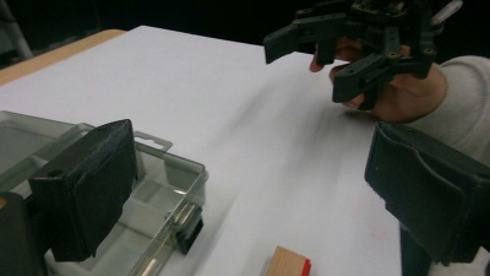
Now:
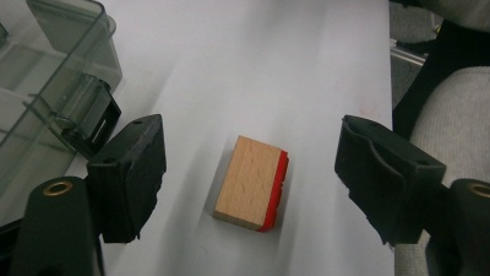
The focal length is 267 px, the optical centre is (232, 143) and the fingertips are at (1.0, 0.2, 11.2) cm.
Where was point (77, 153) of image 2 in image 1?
[176, 249]
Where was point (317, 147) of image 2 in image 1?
[335, 260]
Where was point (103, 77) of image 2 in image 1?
[198, 203]
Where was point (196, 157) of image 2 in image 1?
[248, 259]
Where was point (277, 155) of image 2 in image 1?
[303, 261]
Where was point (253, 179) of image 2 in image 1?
out of view
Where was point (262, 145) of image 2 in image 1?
[293, 253]
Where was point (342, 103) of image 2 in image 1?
[356, 228]
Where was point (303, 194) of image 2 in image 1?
out of view
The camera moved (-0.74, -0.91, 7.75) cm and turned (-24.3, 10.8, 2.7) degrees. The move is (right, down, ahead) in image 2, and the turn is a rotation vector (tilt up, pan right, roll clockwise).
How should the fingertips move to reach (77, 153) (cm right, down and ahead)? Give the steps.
Same point in image 1: (176, 249)
Lens distortion: small
With the camera's turn undone = (176, 249) rotated by (24.3, -10.8, -2.7) degrees = (129, 136)
Shift in x = 129 - 77 = 52 px
Pixels from centre = 129 - 232 = -103 px
Depth = (focal length * move right - pixels from centre * move ahead) / shift = (267 * (-0.74) - (-103) * 7.75) / 52 = (-197.58 - (-798.25)) / 52 = 600.67 / 52 = 11.6 cm
Right of the camera = (x - centre x) * depth / focal length = (77 - 232) * 11.6 / 267 = -6.7 cm
Down from the camera = (y - centre y) * depth / focal length = (153 - 143) * 11.6 / 267 = 0.4 cm
Offset = (right, down, depth) - fingertips = (-6.7, 0.4, 11.6) - (1.0, 0.2, 11.2) = (-7.7, 0.2, 0.4) cm
Would closing now pinch that exact spot? no
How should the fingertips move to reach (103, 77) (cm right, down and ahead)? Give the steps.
Same point in image 1: (198, 203)
Lens distortion: small
With the camera's turn undone = (198, 203) rotated by (24.3, -10.8, -2.7) degrees = (145, 91)
Shift in x = 145 - 103 = 42 px
Pixels from centre = 145 - 232 = -87 px
Depth = (focal length * move right - pixels from centre * move ahead) / shift = (267 * (-0.74) - (-87) * 7.75) / 42 = (-197.58 - (-674.25)) / 42 = 476.67 / 42 = 11.3 cm
Right of the camera = (x - centre x) * depth / focal length = (103 - 232) * 11.3 / 267 = -5.5 cm
Down from the camera = (y - centre y) * depth / focal length = (77 - 143) * 11.3 / 267 = -2.8 cm
Offset = (right, down, depth) - fingertips = (-5.5, -2.8, 11.3) - (1.0, 0.2, 11.2) = (-6.5, -3.0, 0.1) cm
Would closing now pinch that exact spot? no
